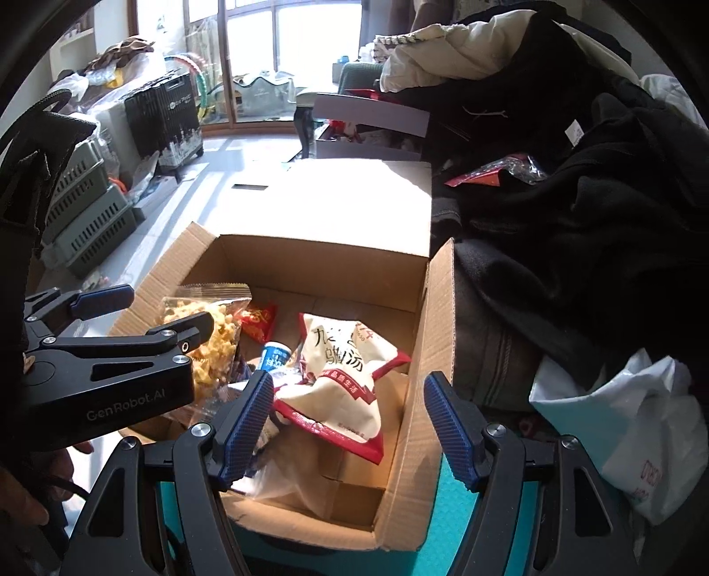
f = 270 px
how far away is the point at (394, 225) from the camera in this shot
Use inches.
About 10.5in.
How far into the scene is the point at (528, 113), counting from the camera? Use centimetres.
I'd say 27.2cm.
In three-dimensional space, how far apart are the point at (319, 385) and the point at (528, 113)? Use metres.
That's roughly 0.459m.
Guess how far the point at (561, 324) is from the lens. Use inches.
It's 7.9in away.
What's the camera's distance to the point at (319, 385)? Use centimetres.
16.3cm or so.
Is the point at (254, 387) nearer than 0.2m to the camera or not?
Yes
